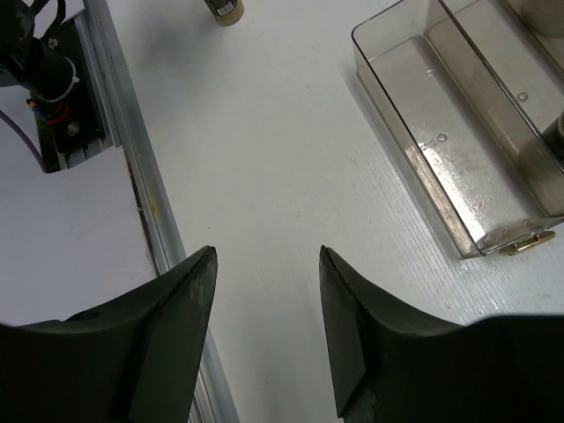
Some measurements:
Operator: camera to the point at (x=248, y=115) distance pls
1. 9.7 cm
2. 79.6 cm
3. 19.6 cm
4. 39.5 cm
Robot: 4
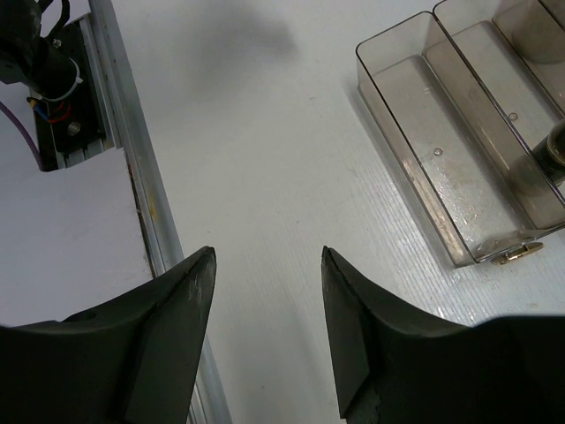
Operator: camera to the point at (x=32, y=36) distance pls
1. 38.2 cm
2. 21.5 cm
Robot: 1
